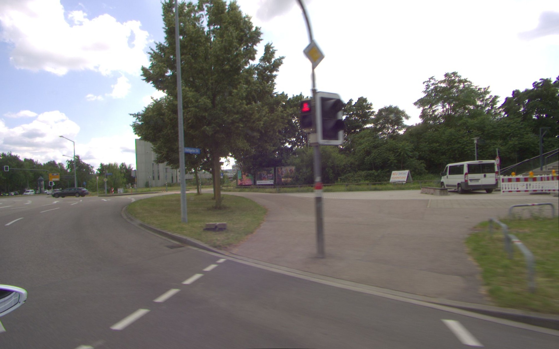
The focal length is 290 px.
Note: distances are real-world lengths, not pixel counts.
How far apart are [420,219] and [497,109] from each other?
49.4 metres

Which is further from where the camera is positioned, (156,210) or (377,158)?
(377,158)

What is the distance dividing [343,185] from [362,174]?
4.52 m

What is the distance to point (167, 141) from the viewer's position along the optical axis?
17.5m

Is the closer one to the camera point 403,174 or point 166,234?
point 166,234

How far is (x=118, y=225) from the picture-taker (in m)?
10.9

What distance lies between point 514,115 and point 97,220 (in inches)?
1765

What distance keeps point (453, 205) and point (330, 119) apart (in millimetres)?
10523

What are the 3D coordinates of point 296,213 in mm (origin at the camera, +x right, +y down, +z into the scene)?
(761, 1471, 13166)

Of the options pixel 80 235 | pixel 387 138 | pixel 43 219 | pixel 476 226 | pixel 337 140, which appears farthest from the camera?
pixel 387 138

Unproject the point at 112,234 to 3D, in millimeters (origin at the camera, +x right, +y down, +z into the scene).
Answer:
(-5330, 1675, 9102)

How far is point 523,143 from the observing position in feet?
111

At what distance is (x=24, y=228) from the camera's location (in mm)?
10562

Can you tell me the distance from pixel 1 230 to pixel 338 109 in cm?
1235

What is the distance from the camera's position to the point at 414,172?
3843 cm

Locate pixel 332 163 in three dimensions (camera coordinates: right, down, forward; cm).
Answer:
(766, -229, 4154)

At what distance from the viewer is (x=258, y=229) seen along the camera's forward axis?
919 centimetres

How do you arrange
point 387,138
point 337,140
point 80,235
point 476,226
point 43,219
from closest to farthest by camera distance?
1. point 337,140
2. point 476,226
3. point 80,235
4. point 43,219
5. point 387,138

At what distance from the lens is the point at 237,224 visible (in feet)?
34.0

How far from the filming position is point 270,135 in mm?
14567

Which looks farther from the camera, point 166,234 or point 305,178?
point 305,178

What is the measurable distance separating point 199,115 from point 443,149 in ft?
122

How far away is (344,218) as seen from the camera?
35.2 feet
